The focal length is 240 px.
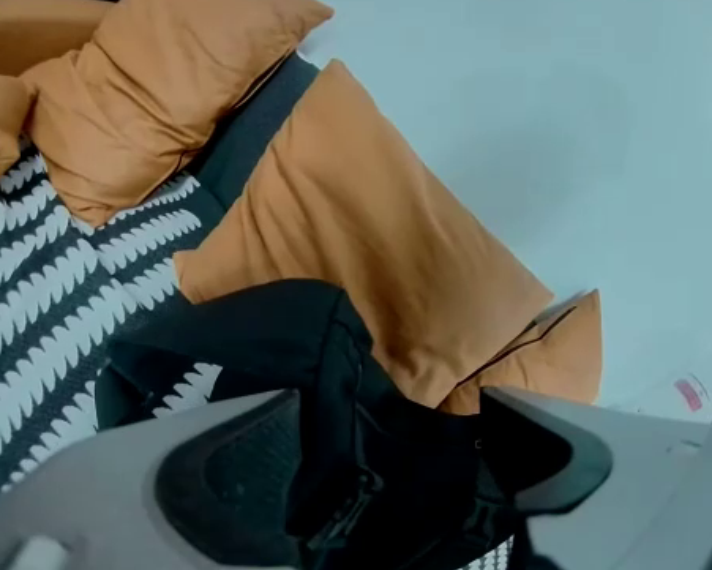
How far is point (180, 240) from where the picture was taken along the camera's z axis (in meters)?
0.357

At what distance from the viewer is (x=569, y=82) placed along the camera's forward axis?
25.1cm

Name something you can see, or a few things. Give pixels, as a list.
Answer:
- pale wall (558,67)

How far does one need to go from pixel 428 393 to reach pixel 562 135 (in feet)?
1.867

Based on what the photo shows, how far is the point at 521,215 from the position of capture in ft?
1.364

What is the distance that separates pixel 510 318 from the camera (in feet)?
1.130

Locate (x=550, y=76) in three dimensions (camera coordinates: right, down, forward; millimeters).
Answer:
(343, -395, 260)

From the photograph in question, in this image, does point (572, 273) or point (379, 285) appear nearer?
point (379, 285)

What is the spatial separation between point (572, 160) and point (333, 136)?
47.1 cm

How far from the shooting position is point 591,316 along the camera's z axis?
415mm

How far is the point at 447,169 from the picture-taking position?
1.356ft

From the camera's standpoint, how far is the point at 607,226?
1.183 ft

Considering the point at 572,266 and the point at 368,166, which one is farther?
the point at 572,266

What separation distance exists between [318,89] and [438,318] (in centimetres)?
34.0

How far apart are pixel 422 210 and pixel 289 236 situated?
0.162 metres

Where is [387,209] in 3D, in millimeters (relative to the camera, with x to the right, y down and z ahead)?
(35, -89, 268)

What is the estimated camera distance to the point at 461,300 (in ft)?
0.995

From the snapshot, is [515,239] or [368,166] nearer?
[368,166]
